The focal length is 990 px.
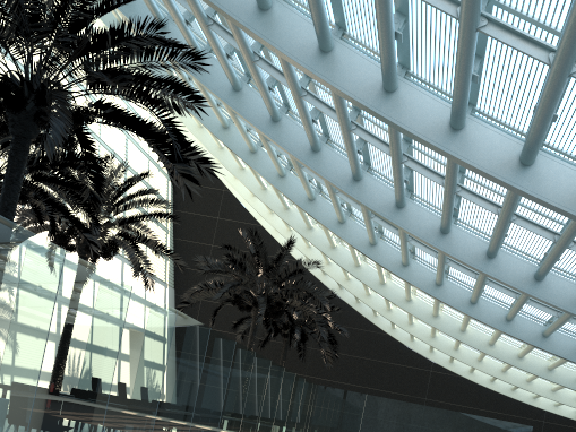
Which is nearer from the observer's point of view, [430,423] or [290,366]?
[430,423]

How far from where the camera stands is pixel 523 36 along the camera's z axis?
9.35 meters

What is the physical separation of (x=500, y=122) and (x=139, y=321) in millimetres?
6812

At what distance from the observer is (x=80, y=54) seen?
43.8ft

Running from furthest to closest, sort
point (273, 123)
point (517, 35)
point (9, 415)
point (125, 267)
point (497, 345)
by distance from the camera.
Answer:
point (125, 267) > point (497, 345) > point (273, 123) > point (9, 415) > point (517, 35)

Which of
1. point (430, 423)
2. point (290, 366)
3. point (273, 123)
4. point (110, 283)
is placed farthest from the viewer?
point (290, 366)

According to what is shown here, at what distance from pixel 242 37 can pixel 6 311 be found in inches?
240

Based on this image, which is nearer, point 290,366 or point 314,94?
point 314,94

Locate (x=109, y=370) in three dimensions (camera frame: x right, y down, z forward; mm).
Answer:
(-2692, 2325, 14846)

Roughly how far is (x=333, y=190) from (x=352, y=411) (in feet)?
69.1

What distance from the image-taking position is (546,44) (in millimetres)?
9251

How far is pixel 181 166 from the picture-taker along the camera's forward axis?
1315cm

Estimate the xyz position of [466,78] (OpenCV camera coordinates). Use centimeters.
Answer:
(188, -142, 1062)

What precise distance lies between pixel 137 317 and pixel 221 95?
5313mm

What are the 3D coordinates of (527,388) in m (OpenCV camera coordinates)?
(8.69, 6.19, 34.87)

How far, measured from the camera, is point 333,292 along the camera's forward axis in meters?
43.3

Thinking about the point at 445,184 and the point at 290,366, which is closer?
the point at 445,184

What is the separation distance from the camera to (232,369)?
77.7 ft

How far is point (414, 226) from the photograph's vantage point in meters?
18.2

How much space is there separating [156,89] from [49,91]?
7.13 feet

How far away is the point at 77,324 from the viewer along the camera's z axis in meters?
13.3

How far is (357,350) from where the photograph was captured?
42594 millimetres

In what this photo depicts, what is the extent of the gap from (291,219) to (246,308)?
3144mm
